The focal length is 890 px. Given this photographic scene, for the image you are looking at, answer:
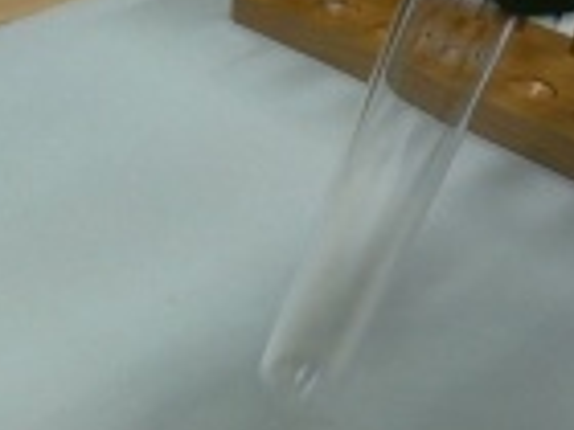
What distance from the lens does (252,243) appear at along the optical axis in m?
0.28

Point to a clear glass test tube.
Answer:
(366, 202)

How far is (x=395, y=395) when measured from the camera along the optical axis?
0.24 m

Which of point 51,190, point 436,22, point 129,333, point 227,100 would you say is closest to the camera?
point 436,22

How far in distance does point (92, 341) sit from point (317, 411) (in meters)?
0.07

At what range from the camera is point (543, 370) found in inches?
9.85

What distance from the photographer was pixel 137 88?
353 mm

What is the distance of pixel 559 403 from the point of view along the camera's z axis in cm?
24.1

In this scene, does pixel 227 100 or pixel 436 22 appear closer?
pixel 436 22

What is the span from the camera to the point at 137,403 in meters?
0.23

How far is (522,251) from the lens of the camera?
11.44 inches

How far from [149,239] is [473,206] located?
10.9cm

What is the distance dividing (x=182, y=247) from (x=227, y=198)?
0.03 meters

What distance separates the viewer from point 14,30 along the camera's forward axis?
38.6 cm

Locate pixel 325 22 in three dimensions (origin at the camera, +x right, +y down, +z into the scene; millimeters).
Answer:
(14, -78, 376)

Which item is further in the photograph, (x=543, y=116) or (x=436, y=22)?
(x=543, y=116)

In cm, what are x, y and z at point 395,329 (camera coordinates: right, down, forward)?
(3.0, 3.3, 25.8)
